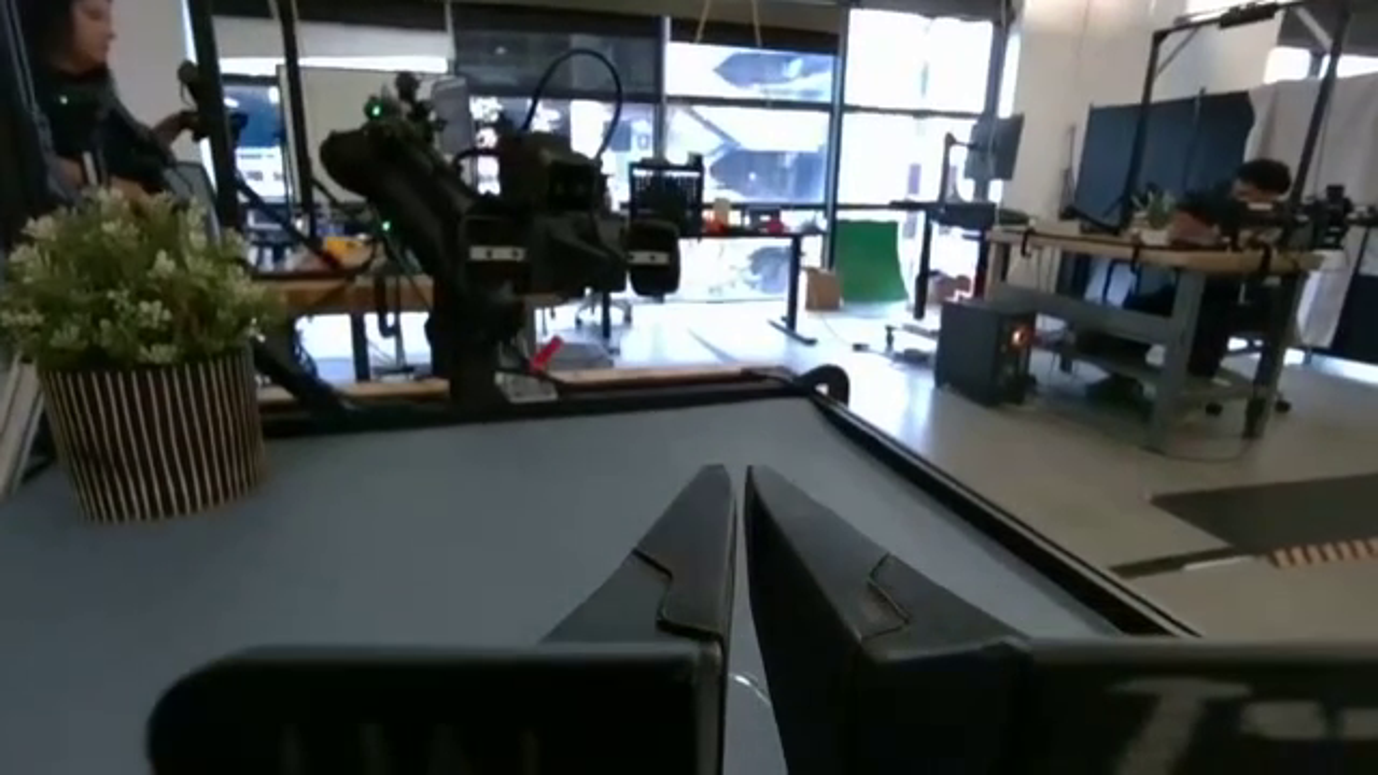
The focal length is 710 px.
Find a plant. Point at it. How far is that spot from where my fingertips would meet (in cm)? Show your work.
Where the fingertips would meet: pixel (753, 508), depth ≈ 10.9 cm
Plant: pixel (132, 293), depth ≈ 46.1 cm
Forward = object depth - fingertip depth = 46.1 - 10.9 = 35.2 cm
Right of the fingertips ≈ -37.6 cm
Down from the fingertips ≈ -8.1 cm
Distance = √(forward² + right² + down²) = √(35.2² + (-37.6)² + (-8.1)²) = 52.1 cm
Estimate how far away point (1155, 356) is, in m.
3.036
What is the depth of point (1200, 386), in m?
2.760
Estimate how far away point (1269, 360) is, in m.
2.739
